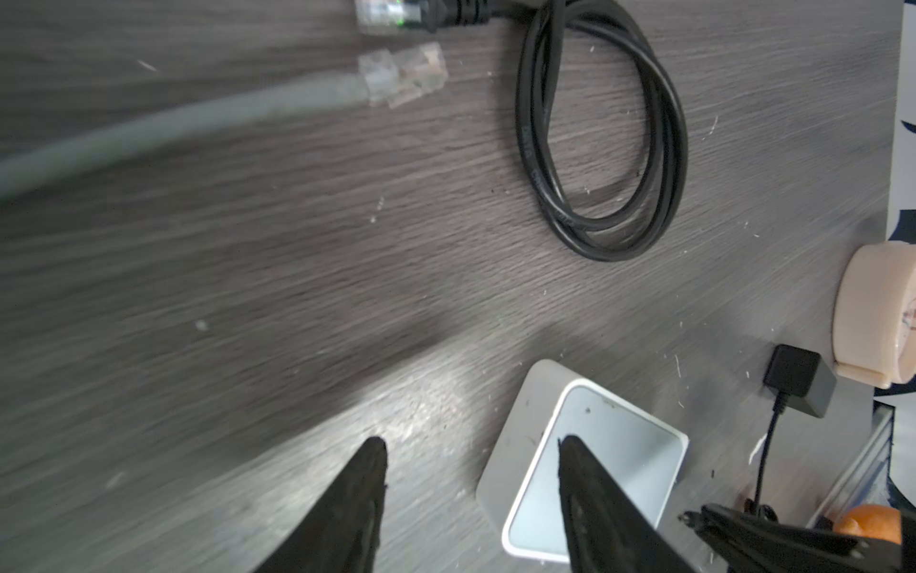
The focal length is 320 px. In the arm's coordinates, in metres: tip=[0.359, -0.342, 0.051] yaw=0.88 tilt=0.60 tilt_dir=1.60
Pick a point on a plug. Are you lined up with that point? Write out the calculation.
Plug: pixel (799, 376)
Going straight down, the gripper lands at: (426, 407)
Offset right in the image ~ 0.288 m
Offset up in the image ~ -0.036 m (measured parallel to the ground, though from here the point appears above the landing spot)
Image right, in the arm's axes = (cos(yaw), sin(yaw)) = (cos(0.88), sin(0.88)) = (0.637, 0.771)
Image up, in the arm's axes = (-sin(yaw), cos(yaw)) = (-0.771, 0.637)
Move = offset right * image right + offset up * image up = 0.288 * (0.637, 0.771) + (-0.036) * (-0.771, 0.637) = (0.211, 0.199) m
New position = tip + move = (0.359, -0.342) + (0.211, 0.199) = (0.570, -0.143) m
Length of the move = sqrt(0.211**2 + 0.199**2) = 0.290 m
Lined up (within 0.02 m)? 0.290 >= 0.02, so no
